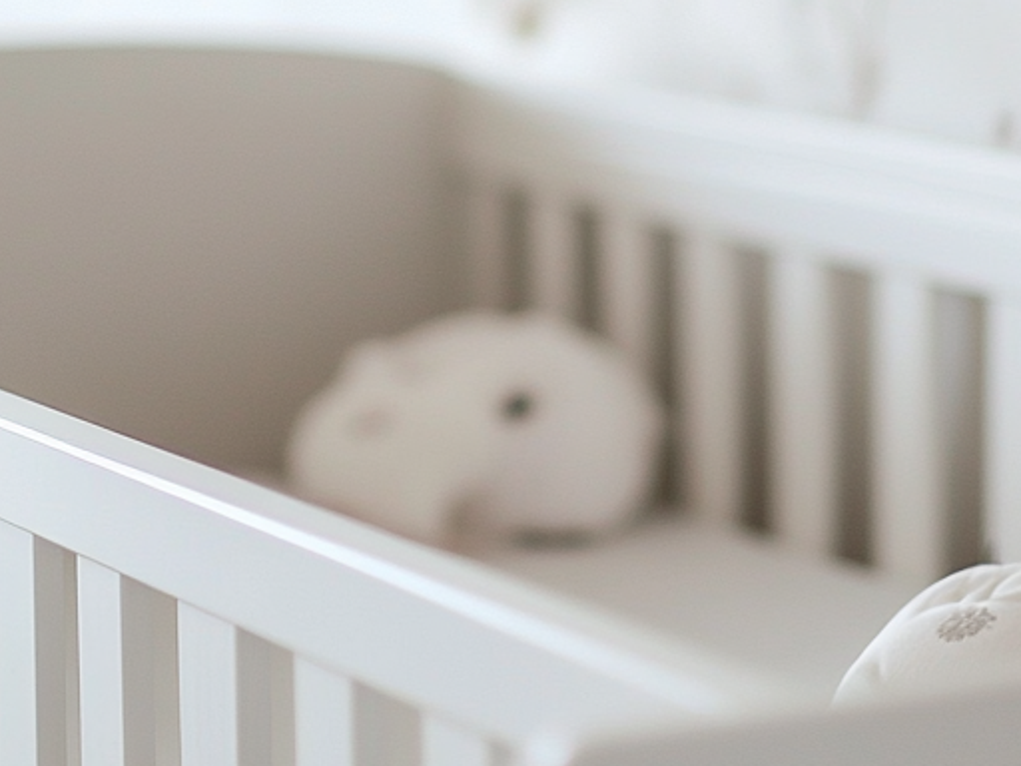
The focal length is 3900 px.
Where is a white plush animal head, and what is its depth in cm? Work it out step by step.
Pixel: (481, 433)
Edge pixels: (290, 437), (663, 429)
Span in pixels = √((663 - 290)² + (437 - 429)²) = 373 px
Physical span ≈ 26.2 cm
Distance = focal length × physical span / span in pixels = 3900 × 26.2 / 373 = 273.9 cm
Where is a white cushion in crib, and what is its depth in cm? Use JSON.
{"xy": [988, 629], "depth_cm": 207.7}
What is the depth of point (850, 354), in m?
2.712
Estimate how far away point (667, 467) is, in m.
2.885
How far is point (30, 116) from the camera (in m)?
2.850
